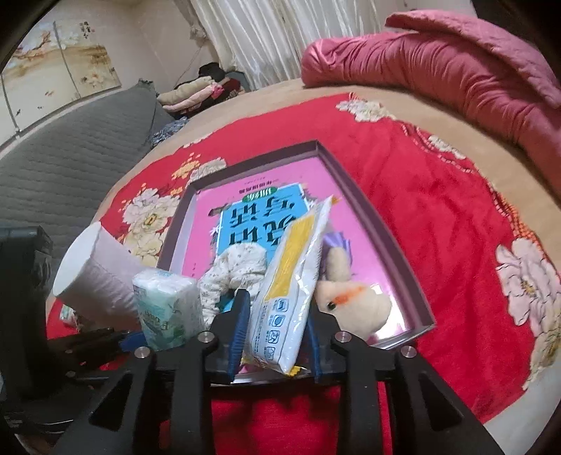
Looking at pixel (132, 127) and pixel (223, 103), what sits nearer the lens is pixel (132, 127).
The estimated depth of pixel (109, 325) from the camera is 16.5 cm.
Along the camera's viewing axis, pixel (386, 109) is 42.5 cm out.
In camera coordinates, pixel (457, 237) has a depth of 15.1 cm.
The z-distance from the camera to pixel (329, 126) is 41.8 cm.
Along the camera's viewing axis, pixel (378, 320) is 11.3 cm out.
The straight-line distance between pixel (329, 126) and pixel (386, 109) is 18.4 cm.
